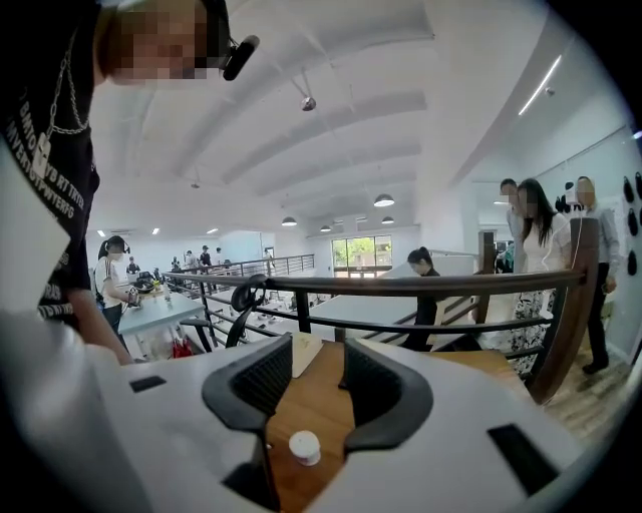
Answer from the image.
From where the picture was taken, the spot at pixel <406, 137> is about 2.67 m away.
From where the picture was taken, the spot at pixel <249, 188> is about 4.74 m away.
Comparing how far the spot at pixel <281, 144> and the spot at pixel <318, 236> are from the camera, the farther is the spot at pixel <318, 236>.
The spot at pixel <250, 296> has a depth from the camera of 0.70 m.
Seen from the camera, the spot at pixel <456, 263> lies at a depth of 1.58 m.
Taking depth into account, the spot at pixel <318, 236> and the spot at pixel <257, 159> are 3.74 m apart.
The estimated depth of the spot at pixel <257, 159> from the camera is 3.34 m.
